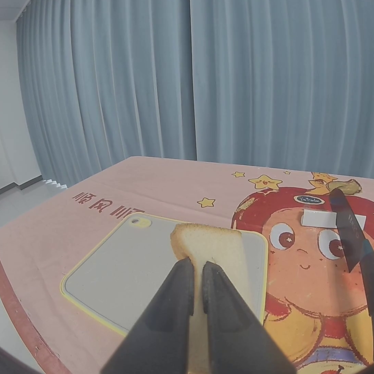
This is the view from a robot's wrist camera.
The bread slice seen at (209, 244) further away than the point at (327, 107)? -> Nope.
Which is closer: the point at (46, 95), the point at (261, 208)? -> point at (261, 208)
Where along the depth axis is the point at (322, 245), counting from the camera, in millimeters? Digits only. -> 224
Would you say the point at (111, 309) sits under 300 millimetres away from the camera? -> Yep.
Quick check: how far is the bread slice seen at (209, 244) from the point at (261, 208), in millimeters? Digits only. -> 266
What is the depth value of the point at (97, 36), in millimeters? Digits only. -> 1041
